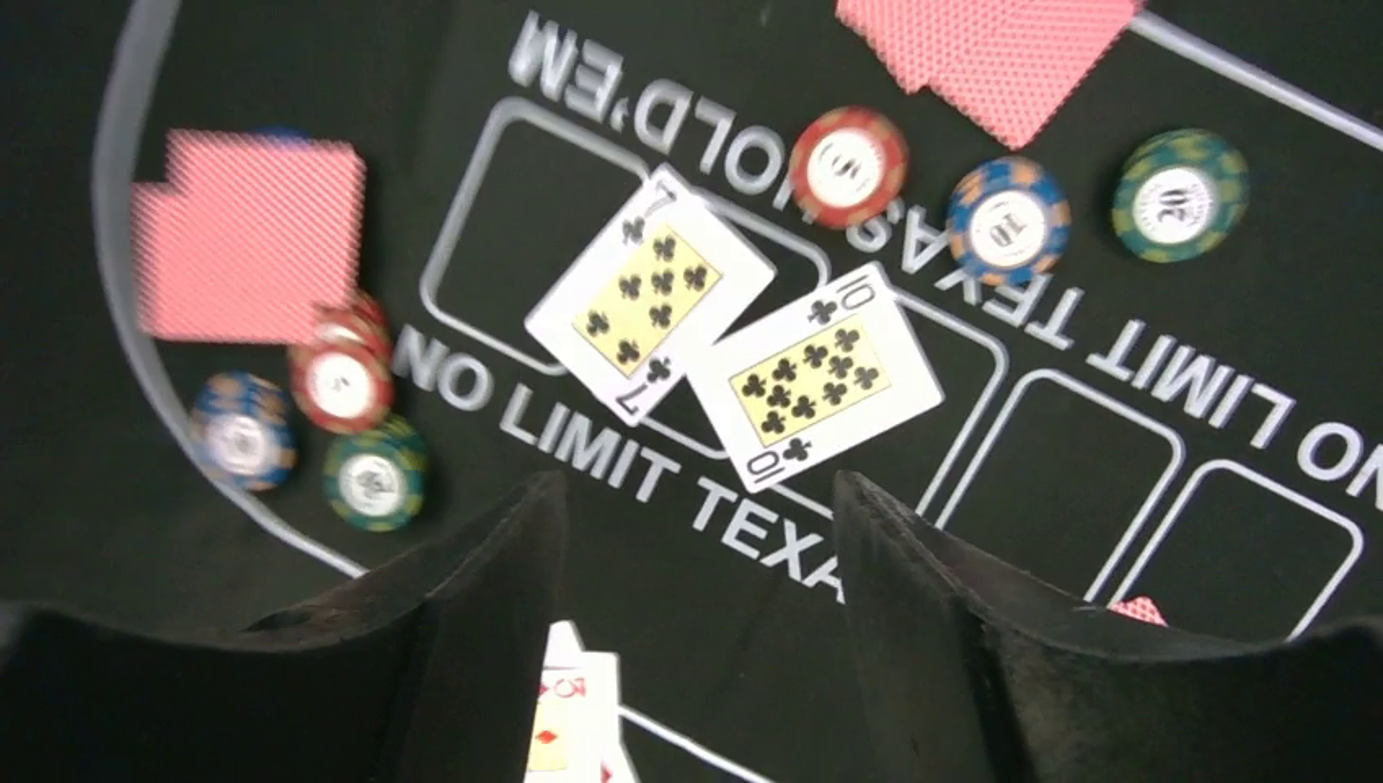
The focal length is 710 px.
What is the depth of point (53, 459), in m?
0.333
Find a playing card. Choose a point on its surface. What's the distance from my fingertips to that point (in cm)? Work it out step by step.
Where the fingertips would meet: at (695, 527), depth ≈ 14.8 cm
Playing card: at (819, 376), depth ≈ 28.8 cm
Ahead = object depth − fingertip depth = 28.8 − 14.8 = 14.0 cm
Right of the fingertips ≈ 4.8 cm
Down from the fingertips ≈ -3.6 cm
Straight-line distance = √(ahead² + right² + down²) = √(14.0² + 4.8² + (-3.6)²) = 15.2 cm
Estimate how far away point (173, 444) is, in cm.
32.5
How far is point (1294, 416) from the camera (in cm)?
27.1
